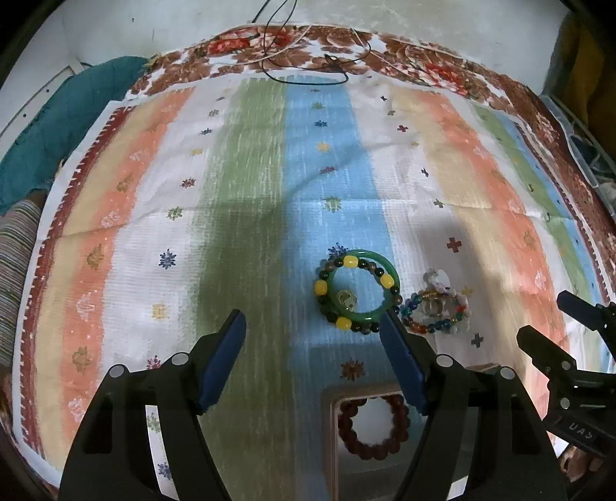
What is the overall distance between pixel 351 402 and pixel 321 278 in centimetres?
11.9

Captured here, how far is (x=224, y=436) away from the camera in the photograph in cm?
14.9

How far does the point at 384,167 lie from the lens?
294 mm

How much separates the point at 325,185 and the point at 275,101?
236 mm

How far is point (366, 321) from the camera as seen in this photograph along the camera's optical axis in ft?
0.688

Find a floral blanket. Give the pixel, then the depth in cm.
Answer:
[423, 65], 49.3 cm

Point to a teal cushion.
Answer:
(65, 127)

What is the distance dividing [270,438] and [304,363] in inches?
2.99

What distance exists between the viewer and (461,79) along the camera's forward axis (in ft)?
1.614

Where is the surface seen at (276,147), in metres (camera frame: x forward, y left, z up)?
(0.309, 0.051, 0.151)

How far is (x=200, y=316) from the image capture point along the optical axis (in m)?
0.201

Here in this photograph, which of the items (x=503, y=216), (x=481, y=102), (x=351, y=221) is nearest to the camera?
(x=351, y=221)

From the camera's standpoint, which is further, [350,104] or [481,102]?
[481,102]

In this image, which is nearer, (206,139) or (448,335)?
(448,335)

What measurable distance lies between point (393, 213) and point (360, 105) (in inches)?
10.04

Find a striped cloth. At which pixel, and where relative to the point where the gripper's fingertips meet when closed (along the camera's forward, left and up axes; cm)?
(246,200), offset (13.4, 7.6, 9.7)

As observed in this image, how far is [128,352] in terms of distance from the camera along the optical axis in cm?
17.3

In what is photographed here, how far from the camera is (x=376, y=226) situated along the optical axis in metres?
0.255

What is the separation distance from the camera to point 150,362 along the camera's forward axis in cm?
17.2

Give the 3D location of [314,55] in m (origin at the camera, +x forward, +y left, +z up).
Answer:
(0.481, -0.007, 0.544)
